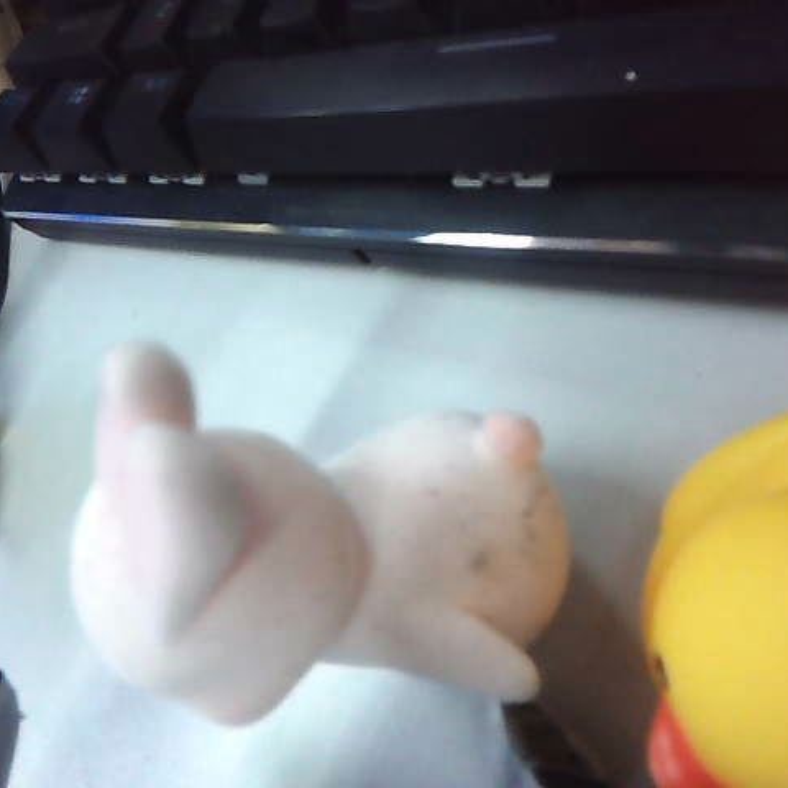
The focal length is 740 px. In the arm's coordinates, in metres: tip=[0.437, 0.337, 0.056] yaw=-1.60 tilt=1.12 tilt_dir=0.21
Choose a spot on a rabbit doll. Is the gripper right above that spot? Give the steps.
Rabbit doll: pixel (297, 560)
Going straight down, the gripper lands at: (251, 682)
Offset right in the image ≈ 0.016 m
Offset up in the image ≈ 0.008 m
Image right, in the arm's axes = (cos(yaw), sin(yaw)) = (cos(-1.60), sin(-1.60)) = (-0.029, -1.000)
Image up, in the arm's axes = (-sin(yaw), cos(yaw)) = (1.000, -0.029)
Move = offset right * image right + offset up * image up = 0.016 * (-0.029, -1.000) + 0.008 * (1.000, -0.029) = (0.008, -0.016) m
Target = tip + move = (0.437, 0.337) + (0.008, -0.016) = (0.445, 0.321) m
Distance to move = sqrt(0.008^2 + (-0.016)^2) = 0.018 m
Lined up (within 0.02 m)? 0.018 < 0.02, so yes
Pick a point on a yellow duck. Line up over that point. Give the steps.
Yellow duck: pixel (747, 609)
Going straight down, the gripper lands at: (251, 682)
Offset right in the image ≈ 0.056 m
Offset up in the image ≈ 0.001 m
Image right, in the arm's axes = (cos(yaw), sin(yaw)) = (cos(-1.60), sin(-1.60)) = (-0.029, -1.000)
Image up, in the arm's axes = (-sin(yaw), cos(yaw)) = (1.000, -0.029)
Move = offset right * image right + offset up * image up = 0.056 * (-0.029, -1.000) + 0.001 * (1.000, -0.029) = (-0.001, -0.056) m
Target = tip + move = (0.437, 0.337) + (-0.001, -0.056) = (0.436, 0.281) m
Distance to move = sqrt((-0.001)^2 + (-0.056)^2) = 0.056 m
Lined up before moving (within 0.02 m)? 0.056 >= 0.02, so no
